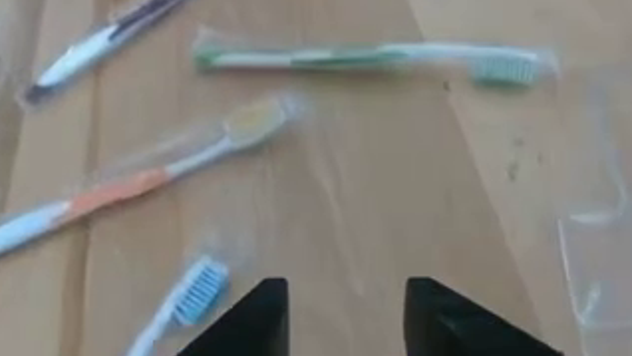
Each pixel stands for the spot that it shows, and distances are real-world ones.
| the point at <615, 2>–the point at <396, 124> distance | 14.6 centimeters. |
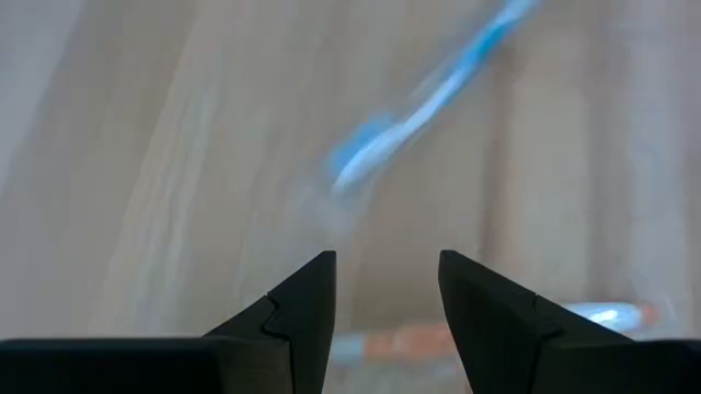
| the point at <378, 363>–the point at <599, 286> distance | 9.8 centimeters. |
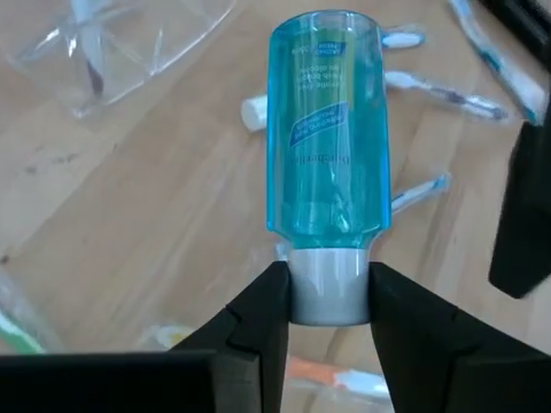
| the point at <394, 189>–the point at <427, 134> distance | 8.0 centimeters. |
